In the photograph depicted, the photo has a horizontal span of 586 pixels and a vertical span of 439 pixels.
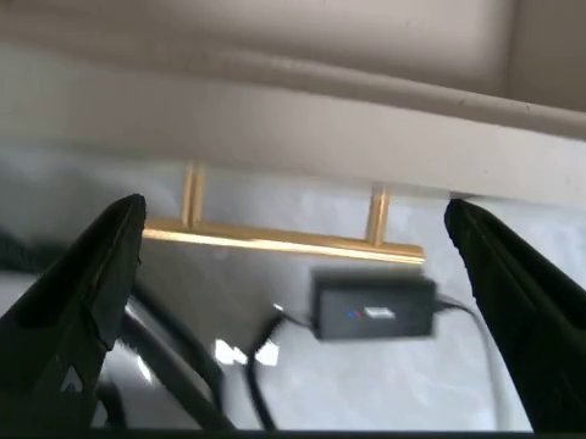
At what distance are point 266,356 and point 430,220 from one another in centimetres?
37.2

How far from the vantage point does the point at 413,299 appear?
2.393ft

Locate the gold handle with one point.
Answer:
(283, 244)

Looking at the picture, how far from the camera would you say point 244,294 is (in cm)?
66.8

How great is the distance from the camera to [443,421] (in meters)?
0.791

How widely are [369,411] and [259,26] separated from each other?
71.2 centimetres

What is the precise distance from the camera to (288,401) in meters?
0.722

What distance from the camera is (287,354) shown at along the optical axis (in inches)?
27.64

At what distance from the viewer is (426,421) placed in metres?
0.783

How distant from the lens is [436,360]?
76.2 centimetres

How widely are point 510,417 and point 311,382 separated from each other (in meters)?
0.428

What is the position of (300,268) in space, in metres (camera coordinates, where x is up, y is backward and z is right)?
(-0.084, -0.682, 0.012)

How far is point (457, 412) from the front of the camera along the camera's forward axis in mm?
794

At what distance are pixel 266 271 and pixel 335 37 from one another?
0.454 meters

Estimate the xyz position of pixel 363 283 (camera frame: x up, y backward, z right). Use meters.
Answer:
(-0.112, -0.708, 0.122)
